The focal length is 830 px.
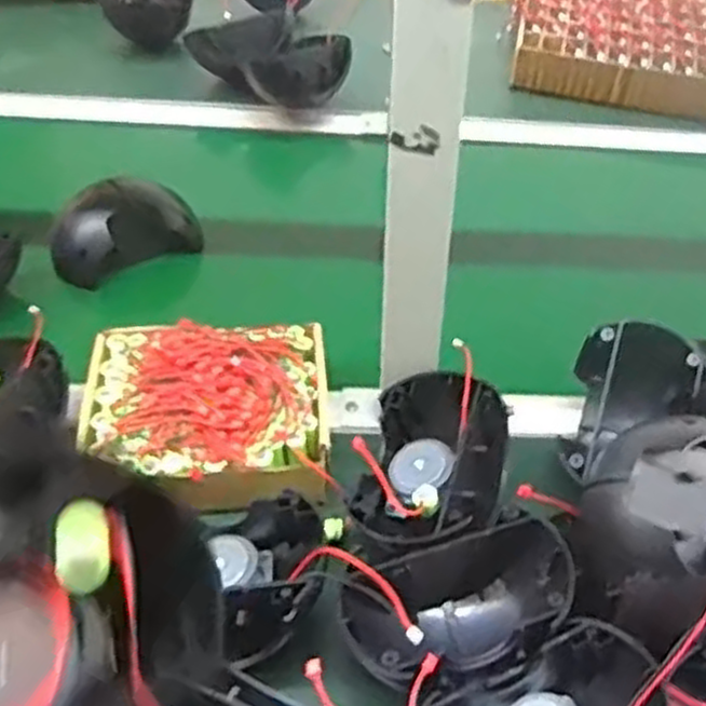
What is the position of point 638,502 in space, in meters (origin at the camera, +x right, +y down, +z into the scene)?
(0.168, 0.087, 0.472)

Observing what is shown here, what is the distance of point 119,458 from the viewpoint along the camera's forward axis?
557mm

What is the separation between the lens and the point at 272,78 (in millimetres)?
957

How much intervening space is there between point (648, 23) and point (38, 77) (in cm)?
82.5

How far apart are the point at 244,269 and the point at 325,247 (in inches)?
3.34

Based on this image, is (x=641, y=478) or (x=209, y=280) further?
(x=209, y=280)

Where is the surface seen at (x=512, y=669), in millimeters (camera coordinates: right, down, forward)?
(90, 177, 461)

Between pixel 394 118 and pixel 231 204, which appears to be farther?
pixel 231 204

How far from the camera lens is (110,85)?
1.141 m

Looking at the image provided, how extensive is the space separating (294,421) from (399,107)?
0.231 metres

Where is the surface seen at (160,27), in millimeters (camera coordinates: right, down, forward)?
(-246, -425, 1107)

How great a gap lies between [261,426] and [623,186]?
834 millimetres

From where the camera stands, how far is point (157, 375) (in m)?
0.602

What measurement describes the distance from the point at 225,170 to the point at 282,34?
178 mm

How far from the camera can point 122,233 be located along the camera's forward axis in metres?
0.759

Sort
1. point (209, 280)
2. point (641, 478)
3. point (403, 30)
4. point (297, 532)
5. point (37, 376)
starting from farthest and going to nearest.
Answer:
point (209, 280) > point (37, 376) > point (297, 532) > point (641, 478) > point (403, 30)

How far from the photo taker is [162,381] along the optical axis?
59.7 centimetres

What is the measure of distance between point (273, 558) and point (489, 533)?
139 mm

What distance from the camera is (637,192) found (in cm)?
119.1

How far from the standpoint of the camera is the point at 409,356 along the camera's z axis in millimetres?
583

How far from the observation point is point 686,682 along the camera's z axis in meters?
0.460

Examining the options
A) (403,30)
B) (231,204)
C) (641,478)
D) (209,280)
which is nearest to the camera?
(403,30)
